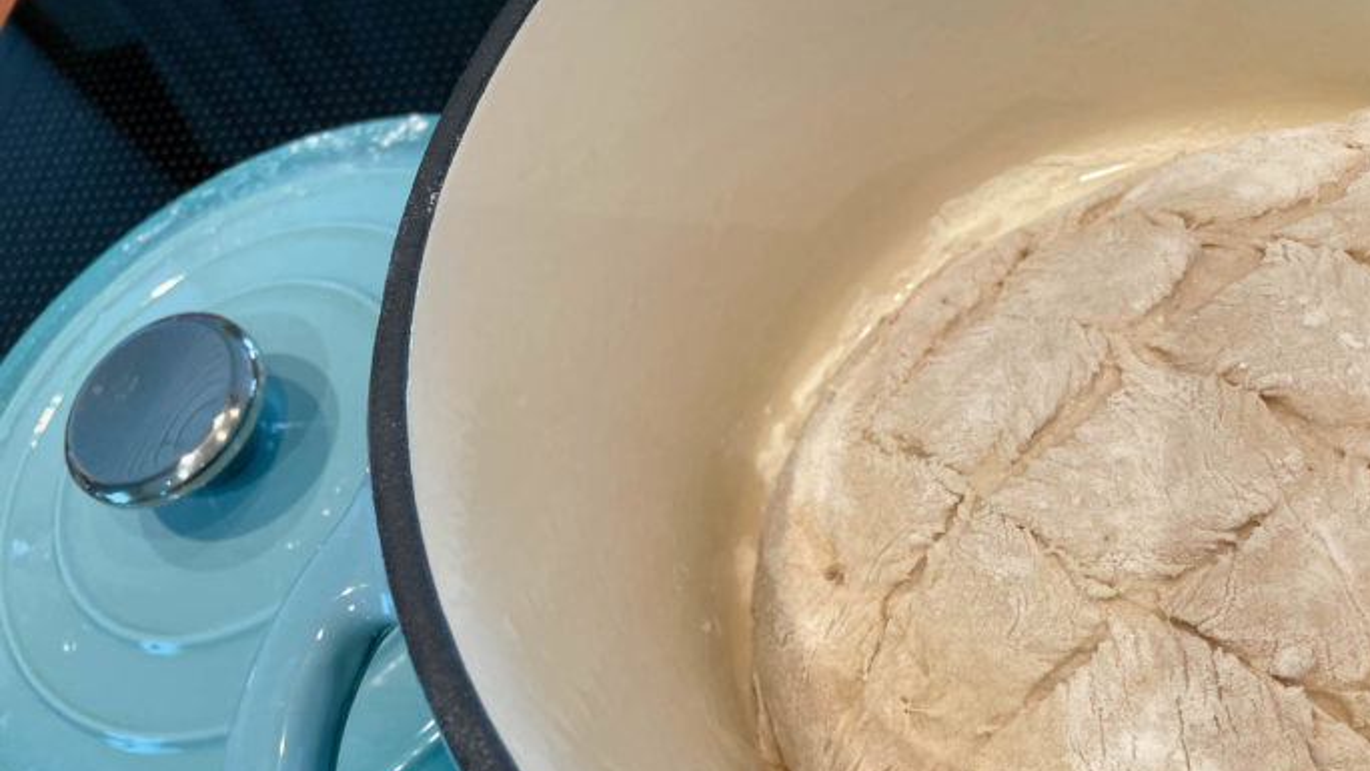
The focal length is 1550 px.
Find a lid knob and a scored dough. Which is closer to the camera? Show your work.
Lid knob: at (165, 411), depth ≈ 35.8 cm
Scored dough: at (1212, 613), depth ≈ 28.4 cm
Compare the depths: 28.4 < 35.8
Closer to the camera: scored dough
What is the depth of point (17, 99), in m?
0.477
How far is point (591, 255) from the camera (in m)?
0.307
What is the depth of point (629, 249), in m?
0.318
